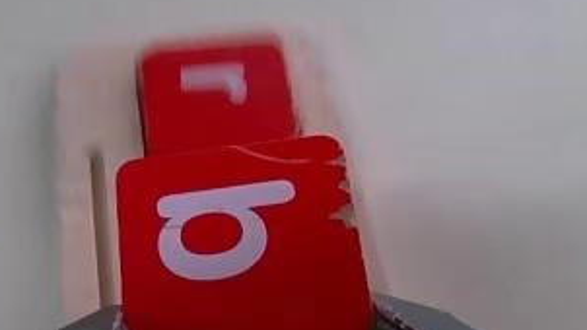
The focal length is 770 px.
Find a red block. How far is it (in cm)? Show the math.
Pixel: (243, 280)
Opposite edges: (123, 278), (360, 248)
Apparent size = √((360 - 123)² + (278 - 248)²) = 239 px
True size ≈ 3.1 cm
Distance from the camera = focal length · true size / apparent size = 770 · 3.1 / 239 = 10.0 cm
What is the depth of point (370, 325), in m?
0.094
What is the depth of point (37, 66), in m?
0.176
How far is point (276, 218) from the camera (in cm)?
10.1
